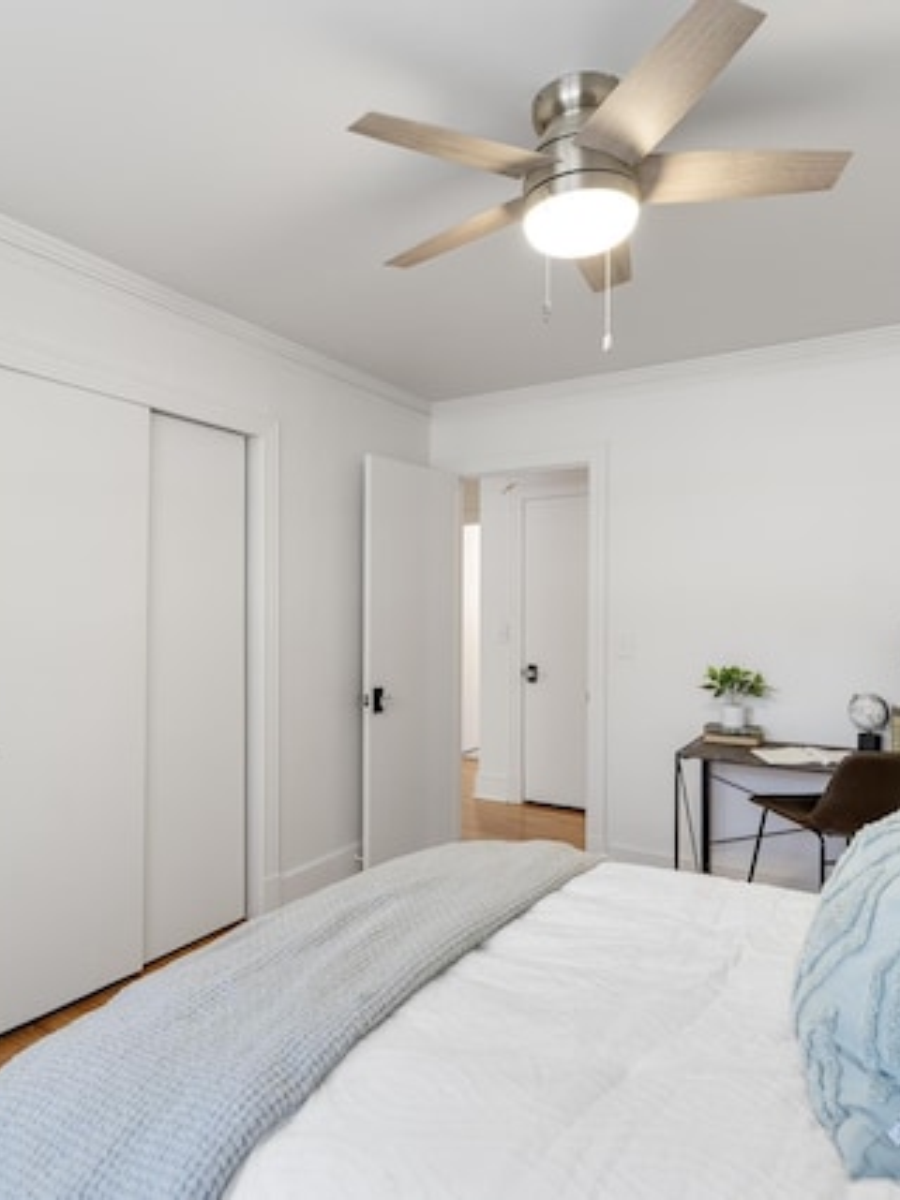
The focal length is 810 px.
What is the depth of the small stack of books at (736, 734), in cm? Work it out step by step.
Edge pixels: (702, 733), (764, 737)
Real span ~ 26.9 cm
Span in the image = sqrt((764 - 702)**2 + (737 - 733)**2) = 62 px
Depth = focal length * real span / span in the image = 810 * 26.9 / 62 = 351.4 cm
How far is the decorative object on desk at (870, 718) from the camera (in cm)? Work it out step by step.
Edge pixels: (868, 692), (868, 751)
Real span ~ 23.6 cm
Span in the image = 751 - 692 = 59 px
Depth = focal length * real span / span in the image = 810 * 23.6 / 59 = 324.0 cm
